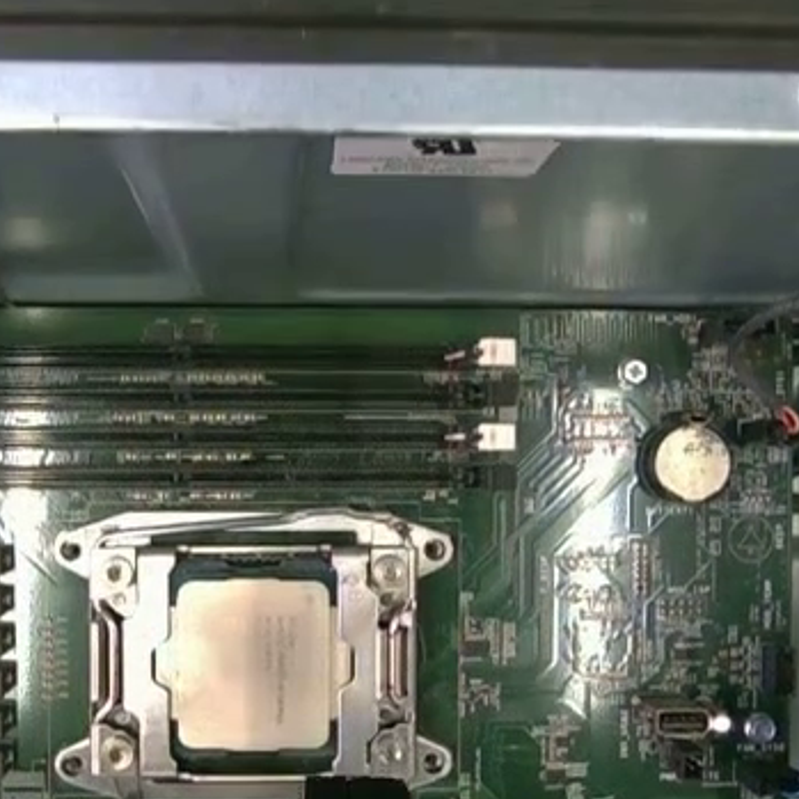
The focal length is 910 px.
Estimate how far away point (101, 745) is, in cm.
23.3
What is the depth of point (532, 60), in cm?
8.8
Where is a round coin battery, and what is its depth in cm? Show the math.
Location: (687, 461)
Edges: (642, 462), (733, 462)
Size in pixels = 733 - 642 = 91 px
Real size: about 2.4 cm
Depth = focal length * real size / size in pixels = 910 * 2.4 / 91 = 24.0 cm
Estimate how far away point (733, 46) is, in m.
0.088
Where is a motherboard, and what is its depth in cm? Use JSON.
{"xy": [594, 639], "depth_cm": 24.3}
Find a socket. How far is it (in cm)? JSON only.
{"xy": [252, 658], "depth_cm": 23.2}
